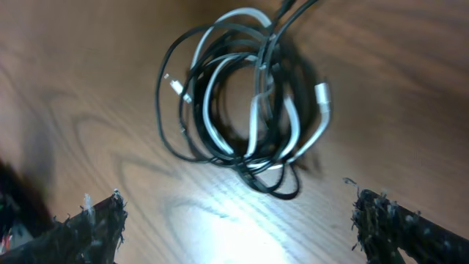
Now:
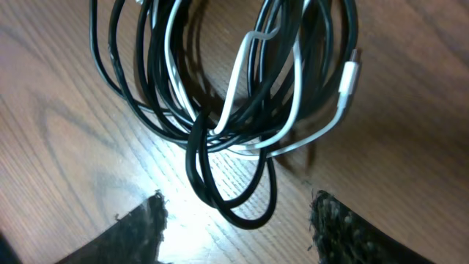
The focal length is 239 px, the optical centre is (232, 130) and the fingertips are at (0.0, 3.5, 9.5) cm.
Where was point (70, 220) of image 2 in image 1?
[145, 244]
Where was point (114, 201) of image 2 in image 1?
[179, 216]
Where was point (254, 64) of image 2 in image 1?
[264, 110]
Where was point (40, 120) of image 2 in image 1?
[118, 171]
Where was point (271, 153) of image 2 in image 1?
[289, 160]
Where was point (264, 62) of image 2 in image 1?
[270, 107]
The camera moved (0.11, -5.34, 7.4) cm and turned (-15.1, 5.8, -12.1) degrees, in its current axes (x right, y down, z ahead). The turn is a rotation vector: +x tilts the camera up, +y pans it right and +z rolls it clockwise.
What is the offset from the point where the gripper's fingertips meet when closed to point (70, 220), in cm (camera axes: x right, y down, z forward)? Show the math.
Match in image 1: (145, 244)
Lens distortion: small
With the camera's turn undone = (145, 244) rotated by (15.1, -5.8, 12.1) degrees = (109, 156)
Shift in y = 156 − 220 = -64 px
Pixels from centre = 156 − 130 = 26 px
Depth = (focal length × move down − pixels from centre × move ahead) / shift = (239 × (-5.34) − 26 × 7.4) / (-64) = (-1276.26 − 192.4) / (-64) = -1468.66 / (-64) = 22.9 cm
Right of the camera ≈ -15.7 cm
Down from the camera ≈ 8.8 cm
From the fingertips = (right, down, depth) − fingertips = (-15.7, 8.8, 22.9) − (0.0, 3.5, 9.5) = (-15.7, 5.3, 13.4) cm
If I closed now, would that point be between the fingertips? no
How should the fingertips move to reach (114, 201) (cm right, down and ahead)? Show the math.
Match in image 1: (179, 216)
Lens distortion: small
With the camera's turn undone = (179, 216) rotated by (15.1, -5.8, 12.1) degrees = (146, 137)
Shift in y = 137 − 201 = -64 px
Pixels from centre = 137 − 130 = 7 px
Depth = (focal length × move down − pixels from centre × move ahead) / shift = (239 × (-5.34) − 7 × 7.4) / (-64) = (-1276.26 − 51.8) / (-64) = -1328.06 / (-64) = 20.8 cm
Right of the camera = (x − centre x) × depth / focal length = (114 − 232) × 20.8 / 239 = -10.3 cm
Down from the camera = (y − centre y) × depth / focal length = (201 − 130) × 20.8 / 239 = 6.2 cm
From the fingertips = (right, down, depth) − fingertips = (-10.3, 6.2, 20.8) − (0.0, 3.5, 9.5) = (-10.3, 2.7, 11.3) cm
If I closed now, would that point be between the fingertips? no
